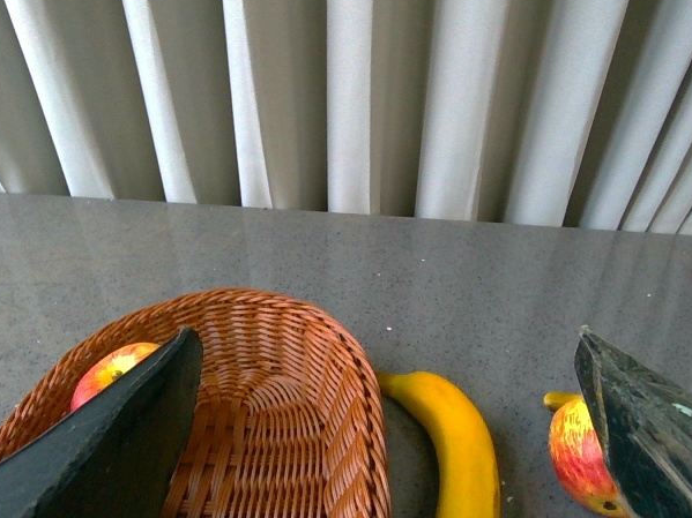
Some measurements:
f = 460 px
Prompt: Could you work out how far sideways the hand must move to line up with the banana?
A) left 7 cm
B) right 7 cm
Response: B

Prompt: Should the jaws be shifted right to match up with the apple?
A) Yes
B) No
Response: B

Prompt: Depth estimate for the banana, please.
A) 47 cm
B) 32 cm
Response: B

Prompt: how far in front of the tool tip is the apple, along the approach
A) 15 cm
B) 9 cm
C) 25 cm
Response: A

